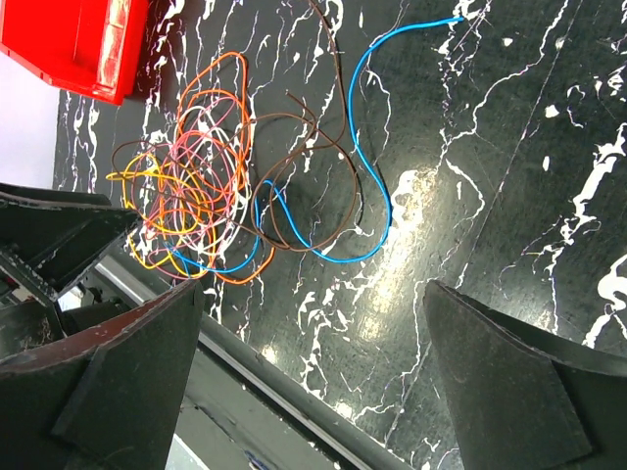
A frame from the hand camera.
Prompt: How far does the camera sit from the point at (142,234)?
Response: Somewhere near 450 mm.

Prompt: How far does the camera sit from the point at (32,119)?
Response: Somewhere near 579 mm.

Prompt: How far does the camera sit from the point at (76,228)?
Response: Somewhere near 256 mm.

